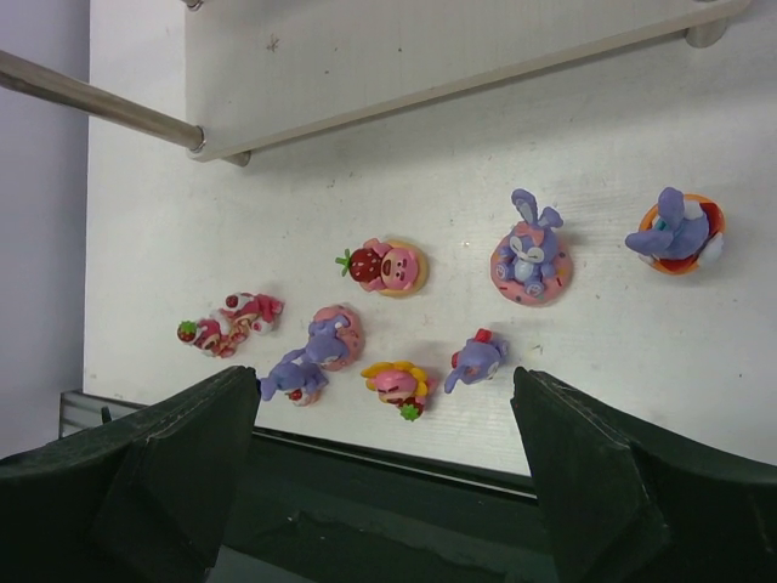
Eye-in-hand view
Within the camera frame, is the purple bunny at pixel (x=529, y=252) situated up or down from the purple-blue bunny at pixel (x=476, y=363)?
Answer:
up
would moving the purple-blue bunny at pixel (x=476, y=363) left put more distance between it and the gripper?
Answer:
No
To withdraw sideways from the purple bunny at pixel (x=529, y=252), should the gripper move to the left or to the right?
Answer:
left
